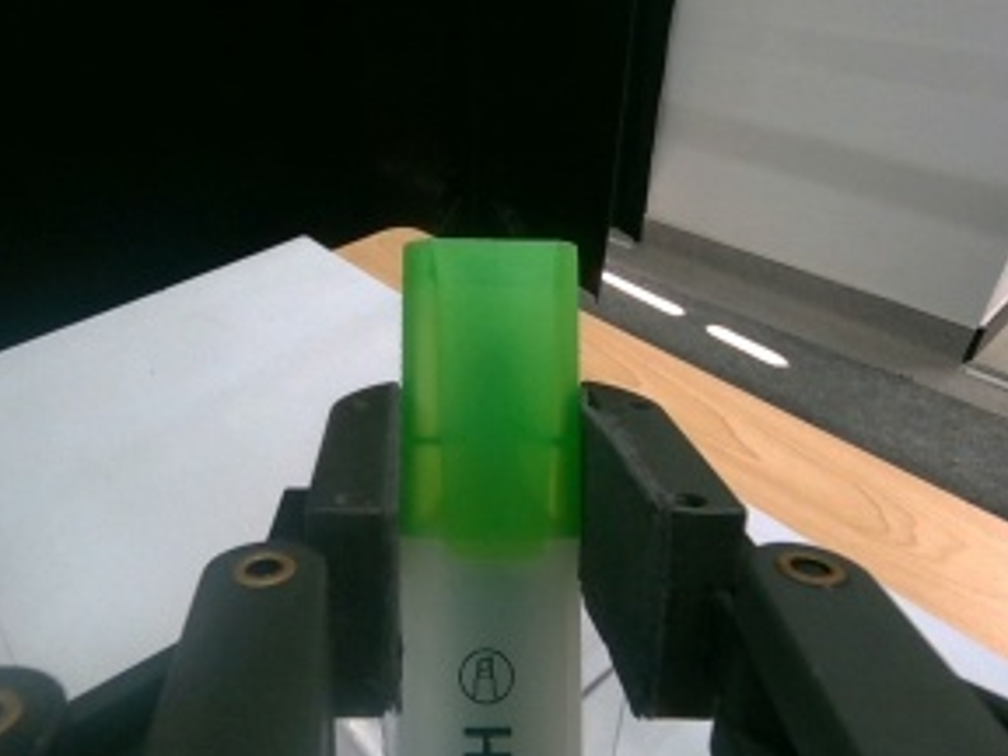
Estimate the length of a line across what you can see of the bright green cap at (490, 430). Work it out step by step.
True size ~ 3.8 cm
Endpoints: (490, 243), (490, 554)
Apparent size = 554 - 243 = 311 px
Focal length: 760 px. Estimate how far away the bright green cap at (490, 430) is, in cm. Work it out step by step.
Depth = focal length * true size / apparent size = 760 * 3.8 / 311 = 9.3 cm
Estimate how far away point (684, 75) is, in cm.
164.9
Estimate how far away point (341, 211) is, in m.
1.331
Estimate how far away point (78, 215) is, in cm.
100.3
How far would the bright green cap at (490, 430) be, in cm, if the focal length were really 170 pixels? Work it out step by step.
Depth = focal length * true size / apparent size = 170 * 3.8 / 311 = 2.1 cm
